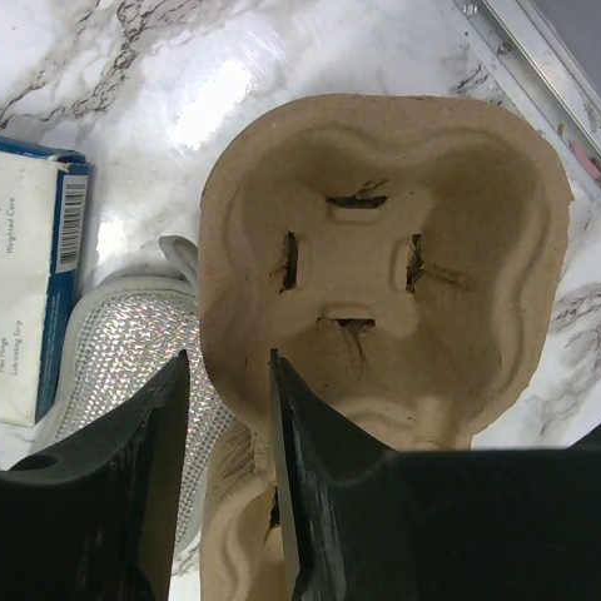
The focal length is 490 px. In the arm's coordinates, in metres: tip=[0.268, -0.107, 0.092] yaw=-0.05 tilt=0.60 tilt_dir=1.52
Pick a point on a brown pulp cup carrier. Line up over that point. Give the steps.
Brown pulp cup carrier: pixel (383, 244)
Where the gripper would land: (229, 364)
Error right in the picture ~ 0.057 m
Error up in the picture ~ 0.030 m
Picture right, in the arm's axes = (cos(yaw), sin(yaw)) = (cos(-0.05), sin(-0.05)) = (0.999, -0.050)
Picture up, in the arm's axes = (-sin(yaw), cos(yaw)) = (0.050, 0.999)
Move = error right * picture right + error up * picture up = 0.057 * (0.999, -0.050) + 0.030 * (0.050, 0.999) = (0.058, 0.027) m
Goal = tip + move = (0.268, -0.107) + (0.058, 0.027) = (0.326, -0.080) m
Distance to move = sqrt(0.058**2 + 0.027**2) = 0.064 m
Already lined up (within 0.02 m)? 0.064 >= 0.02, so no
